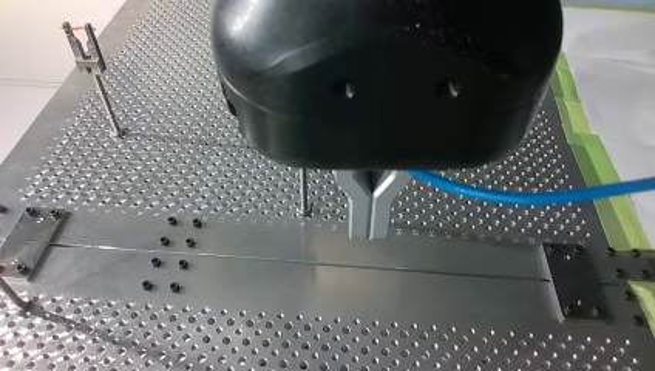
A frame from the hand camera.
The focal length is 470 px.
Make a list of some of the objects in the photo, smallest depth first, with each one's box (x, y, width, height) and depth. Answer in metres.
1. black metal clamp plate: [0, 207, 68, 73]; 0.532 m
2. metal post with clamp: [62, 22, 63, 116]; 0.583 m
3. thin metal rod: [300, 167, 11, 49]; 0.587 m
4. thin metal rod: [93, 74, 31, 64]; 0.671 m

